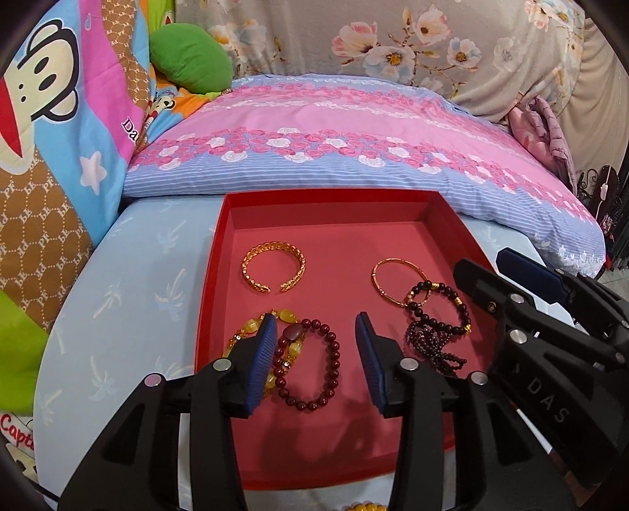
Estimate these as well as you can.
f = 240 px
camera distance: the point at <382, 103> less than the point at <447, 249>? Return a boolean.
Answer: false
How far off is the point at <354, 88> from the point at <447, 249>?
Answer: 74 cm
how much deeper in the frame is the point at <127, 198> than the point at <260, 198>
Answer: 6 cm
